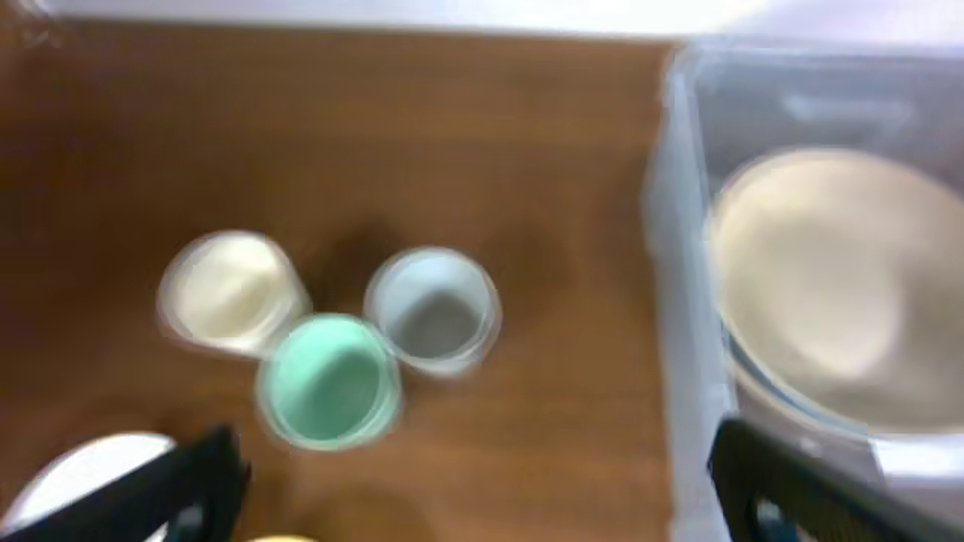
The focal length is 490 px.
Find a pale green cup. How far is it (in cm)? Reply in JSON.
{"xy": [329, 381], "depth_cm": 36.0}
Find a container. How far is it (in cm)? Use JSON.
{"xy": [761, 98], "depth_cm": 34.5}
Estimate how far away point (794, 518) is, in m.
0.072
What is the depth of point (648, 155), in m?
0.461
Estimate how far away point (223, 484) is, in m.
0.087
